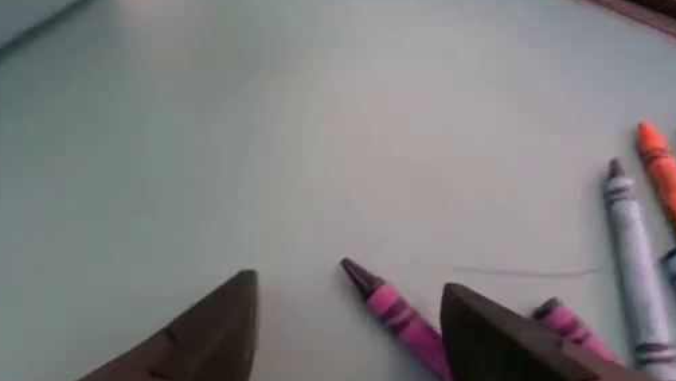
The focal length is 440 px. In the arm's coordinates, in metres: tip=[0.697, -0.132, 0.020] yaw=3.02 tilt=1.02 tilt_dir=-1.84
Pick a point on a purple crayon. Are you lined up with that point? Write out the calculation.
Purple crayon: pixel (394, 318)
Spot straight below the gripper: (351, 305)
Error right in the image ≈ 0.010 m
Error up in the image ≈ -0.004 m
Image right, in the arm's axes = (cos(yaw), sin(yaw)) = (cos(3.02), sin(3.02)) = (-0.993, 0.121)
Image up, in the arm's axes = (-sin(yaw), cos(yaw)) = (-0.121, -0.993)
Move = error right × image right + error up × image up = 0.010 × (-0.993, 0.121) + (-0.004) × (-0.121, -0.993) = (-0.009, 0.005) m
New position = tip + move = (0.697, -0.132) + (-0.009, 0.005) = (0.688, -0.127) m
Distance to move = √((-0.009)² + 0.005²) = 0.010 m
Lined up (within 0.02 m)? 0.010 < 0.02, so yes
